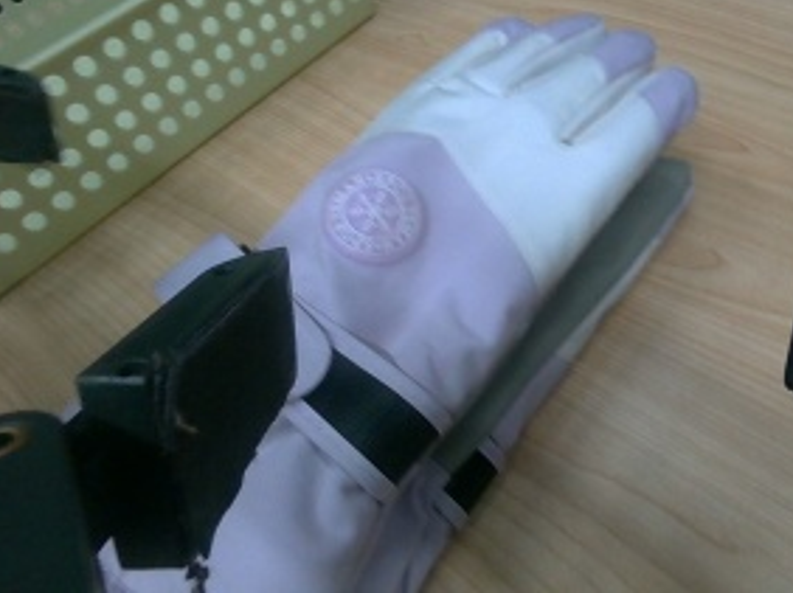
Give me the width of the round badge @ [369, 214], please. (in meters)
Answer:
Maybe 0.027 m.
Of the cuff strap @ [369, 417] and the round badge @ [369, 214], which is a longer way from the camera?
Answer:
The round badge is the farther one.
What's the spatial distance between the round badge @ [369, 214] and the cuff strap @ [369, 417]? (in meters)
Answer:
About 0.059 m apart.
